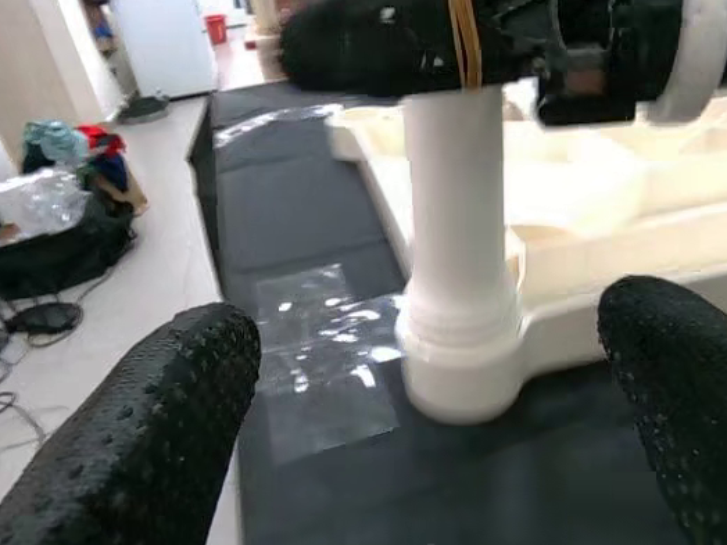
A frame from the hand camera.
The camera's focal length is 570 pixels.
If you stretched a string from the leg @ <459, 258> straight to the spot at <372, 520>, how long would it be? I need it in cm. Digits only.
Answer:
11.0
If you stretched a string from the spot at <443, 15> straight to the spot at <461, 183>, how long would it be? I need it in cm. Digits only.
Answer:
6.8
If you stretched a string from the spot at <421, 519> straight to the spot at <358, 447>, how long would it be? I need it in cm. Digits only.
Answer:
4.7
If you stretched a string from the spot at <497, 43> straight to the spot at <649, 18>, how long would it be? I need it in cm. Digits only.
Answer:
3.9
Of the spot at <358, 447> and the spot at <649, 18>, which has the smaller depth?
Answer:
spot at <649, 18>
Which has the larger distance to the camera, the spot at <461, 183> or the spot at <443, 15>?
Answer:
spot at <461, 183>
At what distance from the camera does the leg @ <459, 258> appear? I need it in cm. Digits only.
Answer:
22.9
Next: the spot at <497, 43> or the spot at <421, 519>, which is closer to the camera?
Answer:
spot at <497, 43>
